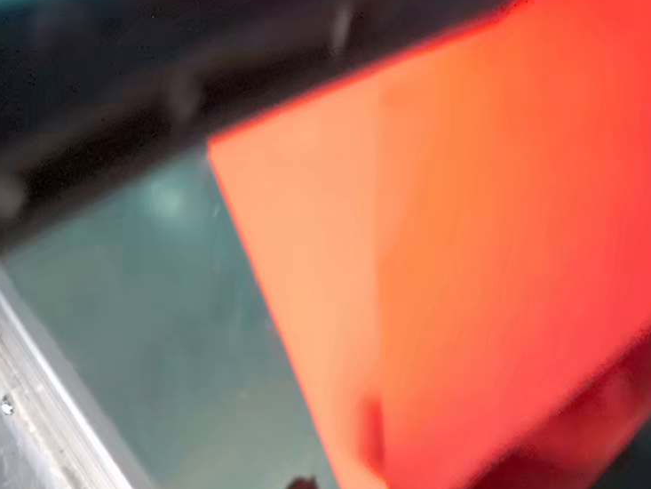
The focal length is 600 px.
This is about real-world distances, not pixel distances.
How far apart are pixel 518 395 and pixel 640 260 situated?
0.073ft

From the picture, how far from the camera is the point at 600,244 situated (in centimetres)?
5.9

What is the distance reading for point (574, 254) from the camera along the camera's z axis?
0.06 m

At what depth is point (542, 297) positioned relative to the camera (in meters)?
0.07

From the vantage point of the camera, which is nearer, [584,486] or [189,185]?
[584,486]

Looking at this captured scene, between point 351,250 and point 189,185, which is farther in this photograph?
point 189,185

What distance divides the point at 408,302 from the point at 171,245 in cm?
7.5

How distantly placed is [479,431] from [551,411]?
0.40 inches

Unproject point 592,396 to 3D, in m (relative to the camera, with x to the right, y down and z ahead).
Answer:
(0.029, 0.015, 0.066)

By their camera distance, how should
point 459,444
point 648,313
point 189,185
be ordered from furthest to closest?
point 189,185 > point 459,444 > point 648,313

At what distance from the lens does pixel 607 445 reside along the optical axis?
0.07 meters

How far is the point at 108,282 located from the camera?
0.583 ft

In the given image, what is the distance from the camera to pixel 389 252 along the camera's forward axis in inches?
3.12

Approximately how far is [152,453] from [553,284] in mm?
176

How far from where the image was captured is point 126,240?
156 mm

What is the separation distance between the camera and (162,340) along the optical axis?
16.4 centimetres

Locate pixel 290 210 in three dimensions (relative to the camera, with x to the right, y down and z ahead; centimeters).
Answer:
(-0.5, -0.6, 9.6)

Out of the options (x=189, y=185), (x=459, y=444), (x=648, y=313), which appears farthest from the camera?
(x=189, y=185)

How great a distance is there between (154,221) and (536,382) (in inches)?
3.84

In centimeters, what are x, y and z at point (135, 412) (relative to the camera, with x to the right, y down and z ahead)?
(-6.1, 5.0, 20.5)

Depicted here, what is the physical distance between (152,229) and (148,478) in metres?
0.11

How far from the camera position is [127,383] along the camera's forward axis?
200mm
